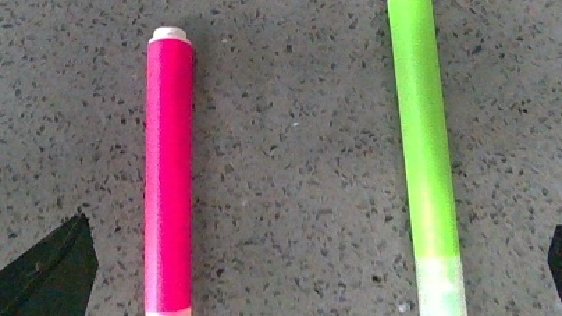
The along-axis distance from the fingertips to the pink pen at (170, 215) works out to 2.5 inches.
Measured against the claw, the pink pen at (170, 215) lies left.
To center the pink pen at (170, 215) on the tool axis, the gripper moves 1.5 inches to the left and 2.0 inches down.
